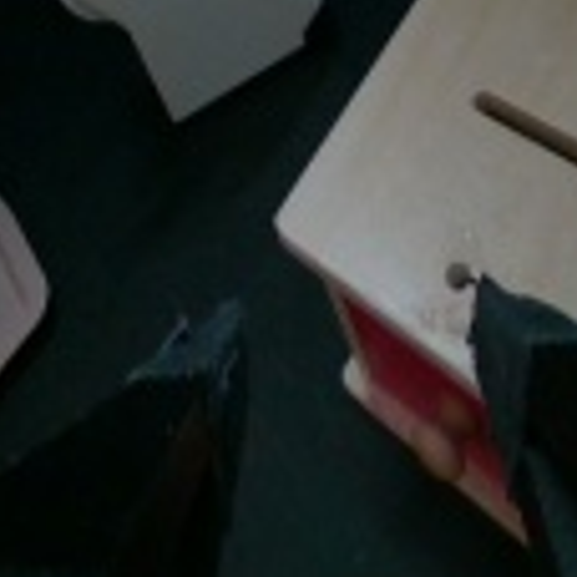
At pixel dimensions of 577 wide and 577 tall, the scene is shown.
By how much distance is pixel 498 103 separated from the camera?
1.027 ft

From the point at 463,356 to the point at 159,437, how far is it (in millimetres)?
187

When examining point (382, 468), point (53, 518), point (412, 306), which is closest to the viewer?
point (53, 518)

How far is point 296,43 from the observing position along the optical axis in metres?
0.510

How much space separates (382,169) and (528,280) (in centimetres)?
7.0

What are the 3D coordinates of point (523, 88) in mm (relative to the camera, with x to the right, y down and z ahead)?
(94, -60, 310)

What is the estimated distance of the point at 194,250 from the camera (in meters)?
0.480

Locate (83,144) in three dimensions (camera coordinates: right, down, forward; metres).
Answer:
(-0.140, -0.075, 0.549)

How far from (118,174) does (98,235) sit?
0.036 meters

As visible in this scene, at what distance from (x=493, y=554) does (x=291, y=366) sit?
0.424ft

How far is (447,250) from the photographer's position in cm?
29.2

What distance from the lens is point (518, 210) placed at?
0.949 feet

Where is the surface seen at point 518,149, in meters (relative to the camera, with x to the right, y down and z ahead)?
(0.089, -0.040, 0.301)

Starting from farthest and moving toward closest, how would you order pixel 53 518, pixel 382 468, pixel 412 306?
pixel 382 468
pixel 412 306
pixel 53 518

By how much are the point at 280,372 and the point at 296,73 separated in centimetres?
16.1

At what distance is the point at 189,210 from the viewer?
495 millimetres

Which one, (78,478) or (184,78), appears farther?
(184,78)

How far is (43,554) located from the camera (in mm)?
84

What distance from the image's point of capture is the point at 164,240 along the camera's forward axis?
491 millimetres

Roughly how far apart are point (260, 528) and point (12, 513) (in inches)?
12.49

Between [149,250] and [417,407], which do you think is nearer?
[417,407]

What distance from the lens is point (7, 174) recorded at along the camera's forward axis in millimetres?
560
